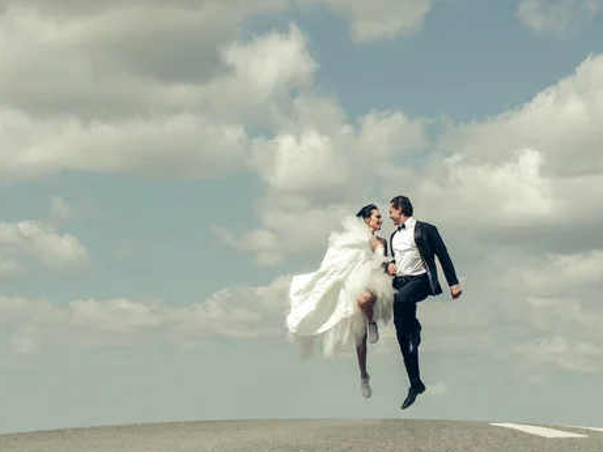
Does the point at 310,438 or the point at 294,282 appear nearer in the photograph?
the point at 310,438

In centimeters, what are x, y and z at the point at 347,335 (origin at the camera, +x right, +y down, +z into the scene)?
(65, 156, 1508)

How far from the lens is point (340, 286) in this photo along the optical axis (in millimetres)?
15238

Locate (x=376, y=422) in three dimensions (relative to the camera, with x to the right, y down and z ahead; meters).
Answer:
(0.86, 2.27, 12.22)

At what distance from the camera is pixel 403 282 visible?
1394cm

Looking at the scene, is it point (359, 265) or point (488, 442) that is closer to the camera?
point (488, 442)

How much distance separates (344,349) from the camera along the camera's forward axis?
1517cm

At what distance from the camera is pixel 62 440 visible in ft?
35.5

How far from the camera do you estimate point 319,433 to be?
33.3 feet

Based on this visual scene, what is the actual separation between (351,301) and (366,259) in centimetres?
65

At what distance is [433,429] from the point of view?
1071 cm

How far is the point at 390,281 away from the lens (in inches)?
570

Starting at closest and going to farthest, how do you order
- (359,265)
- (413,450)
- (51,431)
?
(413,450)
(51,431)
(359,265)

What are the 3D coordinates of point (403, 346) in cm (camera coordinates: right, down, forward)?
(133, 158, 1378)

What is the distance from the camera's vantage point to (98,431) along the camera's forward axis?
12.3m

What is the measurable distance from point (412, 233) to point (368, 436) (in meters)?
4.67

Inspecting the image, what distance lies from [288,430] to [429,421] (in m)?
2.16

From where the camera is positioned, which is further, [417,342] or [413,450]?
[417,342]

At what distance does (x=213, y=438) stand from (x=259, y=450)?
2.03 meters

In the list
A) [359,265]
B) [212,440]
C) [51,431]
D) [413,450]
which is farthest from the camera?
[359,265]

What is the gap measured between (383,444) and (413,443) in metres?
0.33

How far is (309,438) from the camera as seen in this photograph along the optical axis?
9.35 meters

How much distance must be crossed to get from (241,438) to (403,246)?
4.82 meters
